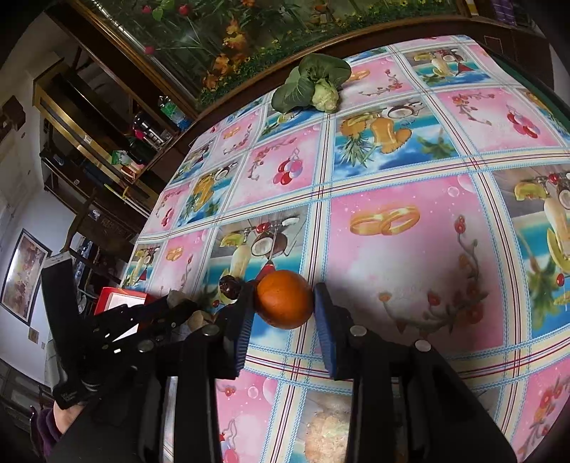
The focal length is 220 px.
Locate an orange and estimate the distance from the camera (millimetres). (x=284, y=298), 106 mm
